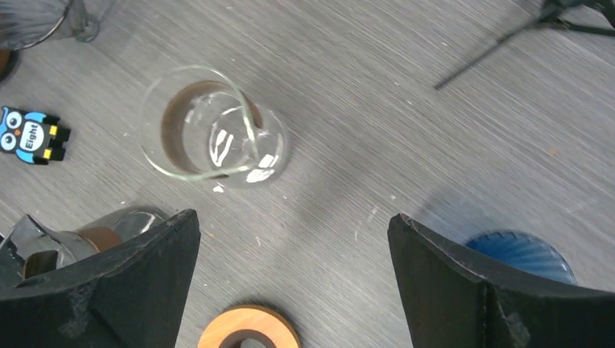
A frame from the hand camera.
[INFO] camera range to point (59,188) (centimetres): 36
[INFO] point (134,334) distance from viewpoint (centimetres): 9
[INFO] depth at point (70,40) (centimetres): 37
